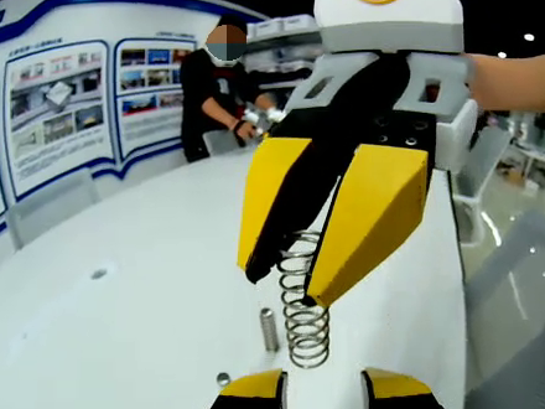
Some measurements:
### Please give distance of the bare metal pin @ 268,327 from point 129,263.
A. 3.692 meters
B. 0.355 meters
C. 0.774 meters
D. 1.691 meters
B.

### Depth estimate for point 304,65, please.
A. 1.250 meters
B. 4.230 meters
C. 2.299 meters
C.

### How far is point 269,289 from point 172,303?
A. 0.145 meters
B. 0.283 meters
A.

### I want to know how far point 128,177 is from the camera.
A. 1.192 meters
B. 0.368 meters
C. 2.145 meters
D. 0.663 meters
C.

